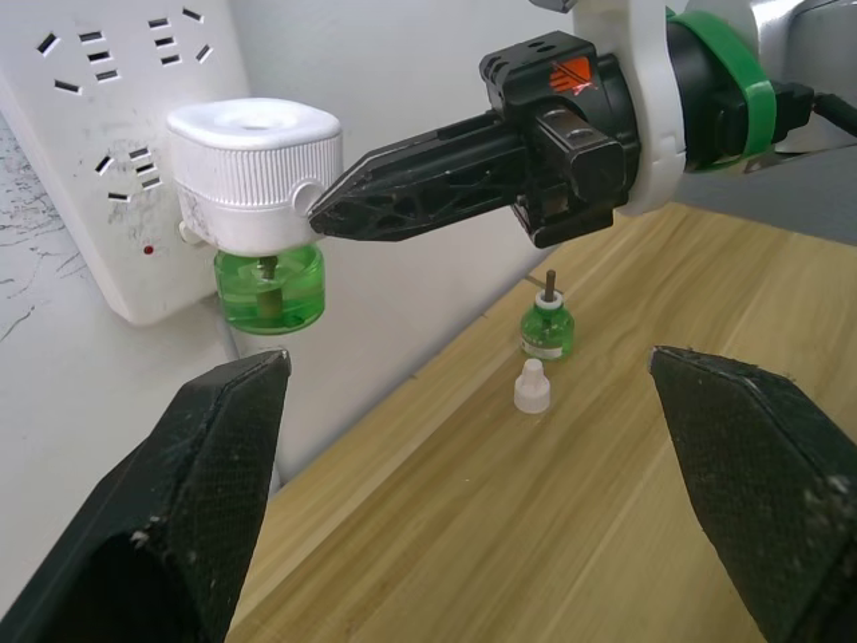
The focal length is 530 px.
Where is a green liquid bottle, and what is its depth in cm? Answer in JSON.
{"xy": [271, 287], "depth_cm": 18.9}
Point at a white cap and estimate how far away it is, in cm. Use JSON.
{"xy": [532, 389], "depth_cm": 40.4}
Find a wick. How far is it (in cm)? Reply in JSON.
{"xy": [549, 284], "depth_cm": 43.2}
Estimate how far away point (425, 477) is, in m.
0.373
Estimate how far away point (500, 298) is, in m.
0.520
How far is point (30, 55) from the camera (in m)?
0.167
